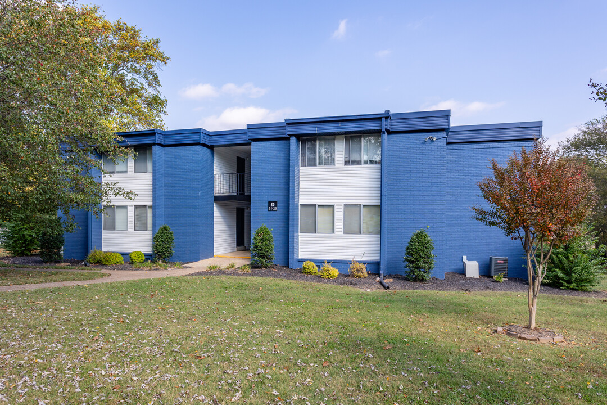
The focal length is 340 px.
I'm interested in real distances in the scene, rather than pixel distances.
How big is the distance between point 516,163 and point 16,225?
2242cm

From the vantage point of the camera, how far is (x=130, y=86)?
22.1 meters

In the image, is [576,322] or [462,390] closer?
[462,390]

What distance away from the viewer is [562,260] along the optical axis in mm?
10766

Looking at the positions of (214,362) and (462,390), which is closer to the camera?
(462,390)

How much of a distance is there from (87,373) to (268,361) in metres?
2.26

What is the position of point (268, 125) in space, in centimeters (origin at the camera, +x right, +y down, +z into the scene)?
(-140, -310, 1378)

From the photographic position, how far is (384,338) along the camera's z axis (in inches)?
225

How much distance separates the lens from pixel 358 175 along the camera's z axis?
1284cm

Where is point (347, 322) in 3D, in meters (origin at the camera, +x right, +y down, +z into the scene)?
(0.86, 2.32, 6.62)

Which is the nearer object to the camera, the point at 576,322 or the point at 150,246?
the point at 576,322

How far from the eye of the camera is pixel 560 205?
18.8 feet

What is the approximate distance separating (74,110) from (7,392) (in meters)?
7.93

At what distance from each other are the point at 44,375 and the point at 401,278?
10214 millimetres

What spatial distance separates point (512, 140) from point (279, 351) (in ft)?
39.6

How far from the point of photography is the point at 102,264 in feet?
47.9

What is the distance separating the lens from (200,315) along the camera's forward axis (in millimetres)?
6938

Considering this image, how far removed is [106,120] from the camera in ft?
54.4

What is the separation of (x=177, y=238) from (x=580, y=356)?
44.7 feet

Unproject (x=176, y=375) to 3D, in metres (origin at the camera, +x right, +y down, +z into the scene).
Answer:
(-1.59, 2.17, 4.28)

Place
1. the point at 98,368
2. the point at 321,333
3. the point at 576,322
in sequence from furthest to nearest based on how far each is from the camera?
1. the point at 576,322
2. the point at 321,333
3. the point at 98,368

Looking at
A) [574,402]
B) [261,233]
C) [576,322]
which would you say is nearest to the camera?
[574,402]

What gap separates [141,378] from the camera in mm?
4172
